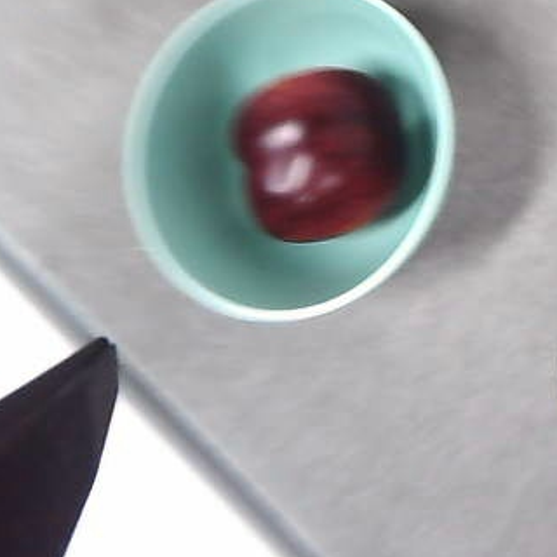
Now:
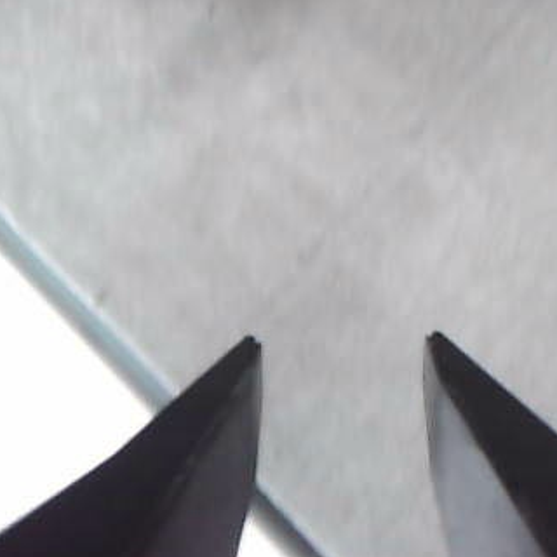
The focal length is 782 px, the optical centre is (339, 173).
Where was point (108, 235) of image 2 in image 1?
[50, 197]
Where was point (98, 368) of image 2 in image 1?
[50, 336]
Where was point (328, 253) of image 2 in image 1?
hidden
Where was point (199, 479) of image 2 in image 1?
on the gripper
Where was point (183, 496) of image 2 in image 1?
on the gripper
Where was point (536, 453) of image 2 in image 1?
on the gripper
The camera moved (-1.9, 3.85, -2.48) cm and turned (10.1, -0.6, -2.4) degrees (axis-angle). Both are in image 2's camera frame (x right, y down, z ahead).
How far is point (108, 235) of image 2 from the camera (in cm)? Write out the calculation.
Match in image 1: (50, 197)
Lens distortion: small
Corrected for the turn = (50, 197) rotated by (-10.1, 0.6, 2.4) degrees = (50, 324)
Disparity in y = 324 - 235 = 89 px
Pixels from centre = 324 - 173 = 151 px
Depth = (focal length × move down - pixels from centre × move ahead) / disparity = (782 × 3.85 - 151 × (-2.48)) / 89 = (3010.7 - (-374.48)) / 89 = 3385.18 / 89 = 38.0 cm
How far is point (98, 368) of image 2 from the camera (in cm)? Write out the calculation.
Match in image 1: (50, 336)
Lens distortion: small
Corrected for the turn = (50, 336) rotated by (-10.1, 0.6, 2.4) degrees = (34, 473)
Disparity in y = 473 - 368 = 105 px
Pixels from centre = 473 - 173 = 300 px
Depth = (focal length × move down - pixels from centre × move ahead) / disparity = (782 × 3.85 - 300 × (-2.48)) / 105 = (3010.7 - (-744)) / 105 = 3754.7 / 105 = 35.8 cm
